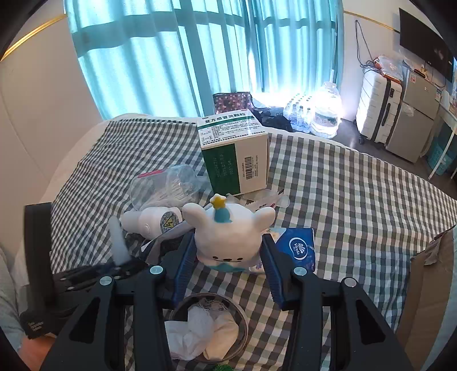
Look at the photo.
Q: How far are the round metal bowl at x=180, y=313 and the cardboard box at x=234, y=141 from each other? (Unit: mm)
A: roughly 179 mm
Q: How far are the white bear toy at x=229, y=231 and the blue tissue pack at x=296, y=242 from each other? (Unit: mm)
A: roughly 105 mm
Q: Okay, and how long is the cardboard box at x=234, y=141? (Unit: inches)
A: 4.2 in or so.
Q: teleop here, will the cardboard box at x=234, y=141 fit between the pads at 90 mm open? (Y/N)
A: Y
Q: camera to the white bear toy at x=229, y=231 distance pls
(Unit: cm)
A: 9.4 cm.
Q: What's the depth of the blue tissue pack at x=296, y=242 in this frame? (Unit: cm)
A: Around 16.6 cm.
